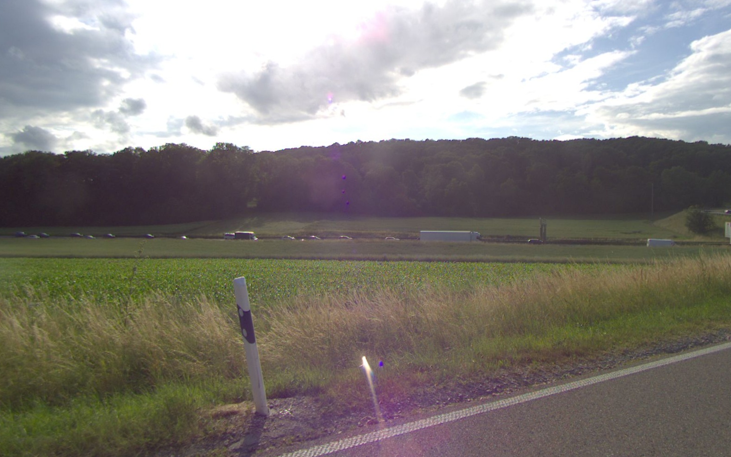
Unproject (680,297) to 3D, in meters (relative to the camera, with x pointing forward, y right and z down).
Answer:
(9.88, 6.69, 1.41)

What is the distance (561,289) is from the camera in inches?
331

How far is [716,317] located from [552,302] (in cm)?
266

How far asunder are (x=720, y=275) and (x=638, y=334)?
22.3ft

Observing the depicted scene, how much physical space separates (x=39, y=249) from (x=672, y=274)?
80.8 metres

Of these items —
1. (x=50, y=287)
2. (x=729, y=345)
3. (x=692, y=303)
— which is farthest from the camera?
(x=50, y=287)

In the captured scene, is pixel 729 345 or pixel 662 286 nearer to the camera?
pixel 729 345

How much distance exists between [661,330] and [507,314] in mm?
2147

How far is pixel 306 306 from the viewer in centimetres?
815

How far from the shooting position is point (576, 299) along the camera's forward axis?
8191mm

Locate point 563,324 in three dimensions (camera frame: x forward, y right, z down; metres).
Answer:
(6.82, 2.93, 1.37)

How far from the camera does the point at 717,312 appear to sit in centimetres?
829

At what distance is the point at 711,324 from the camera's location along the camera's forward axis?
24.4 ft

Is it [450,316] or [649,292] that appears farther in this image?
[649,292]

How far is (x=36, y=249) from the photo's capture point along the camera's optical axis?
68.8 metres

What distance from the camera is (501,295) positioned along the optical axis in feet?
25.0

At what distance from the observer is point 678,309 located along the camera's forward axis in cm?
806

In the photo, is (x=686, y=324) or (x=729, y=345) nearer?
(x=729, y=345)

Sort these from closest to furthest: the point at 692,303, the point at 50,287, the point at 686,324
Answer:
the point at 686,324 → the point at 692,303 → the point at 50,287

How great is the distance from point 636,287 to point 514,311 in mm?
3678

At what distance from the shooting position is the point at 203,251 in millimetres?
62313

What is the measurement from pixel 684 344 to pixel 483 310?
9.22 ft

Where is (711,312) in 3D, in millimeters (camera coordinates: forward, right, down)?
(8218, 6098, 1419)
